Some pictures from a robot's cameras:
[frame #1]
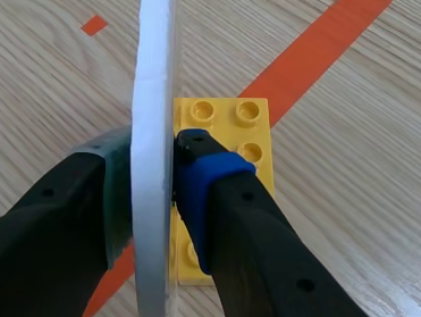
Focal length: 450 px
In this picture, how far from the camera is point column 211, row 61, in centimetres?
19.3 cm
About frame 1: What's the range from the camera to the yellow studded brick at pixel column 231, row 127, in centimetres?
16.6 cm
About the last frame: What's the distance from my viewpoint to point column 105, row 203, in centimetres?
10.3 cm
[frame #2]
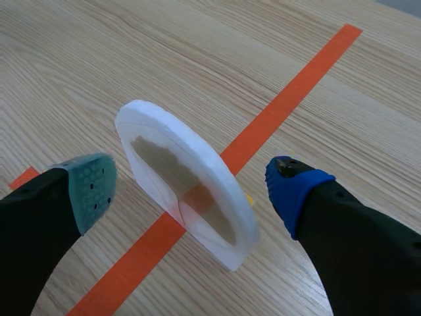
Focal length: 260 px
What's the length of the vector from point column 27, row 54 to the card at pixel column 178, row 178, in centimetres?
25.0 cm
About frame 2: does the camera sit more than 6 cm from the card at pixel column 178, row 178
yes
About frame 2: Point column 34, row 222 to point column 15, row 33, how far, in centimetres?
29.1 cm
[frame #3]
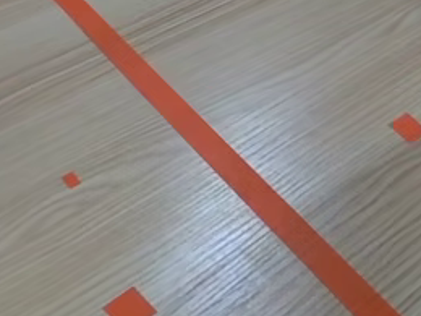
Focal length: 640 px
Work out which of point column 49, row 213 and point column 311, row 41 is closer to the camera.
point column 49, row 213
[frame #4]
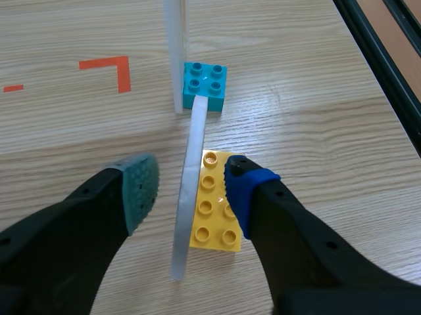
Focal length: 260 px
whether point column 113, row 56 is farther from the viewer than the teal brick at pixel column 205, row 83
yes
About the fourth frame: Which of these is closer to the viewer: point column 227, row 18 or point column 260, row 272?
point column 260, row 272
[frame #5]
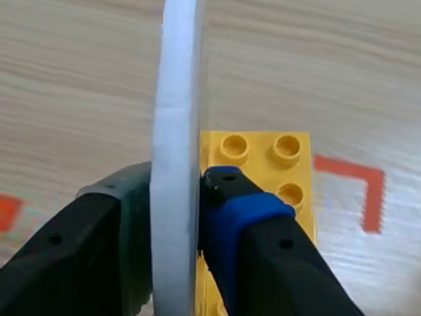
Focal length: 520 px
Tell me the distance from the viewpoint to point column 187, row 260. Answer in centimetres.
8.5 cm
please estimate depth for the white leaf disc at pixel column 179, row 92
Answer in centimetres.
8.9 cm
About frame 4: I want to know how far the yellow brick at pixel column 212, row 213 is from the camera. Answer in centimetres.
16.7 cm
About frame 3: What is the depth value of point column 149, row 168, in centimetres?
38.6 cm
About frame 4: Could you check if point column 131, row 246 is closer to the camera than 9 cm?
no
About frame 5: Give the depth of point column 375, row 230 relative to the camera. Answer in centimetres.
28.3 cm
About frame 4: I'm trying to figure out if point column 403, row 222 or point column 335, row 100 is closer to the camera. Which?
point column 403, row 222
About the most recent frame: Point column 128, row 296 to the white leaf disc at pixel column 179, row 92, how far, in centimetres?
4.5 cm
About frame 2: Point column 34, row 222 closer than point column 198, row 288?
yes
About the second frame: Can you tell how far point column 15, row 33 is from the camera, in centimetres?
27.2 cm
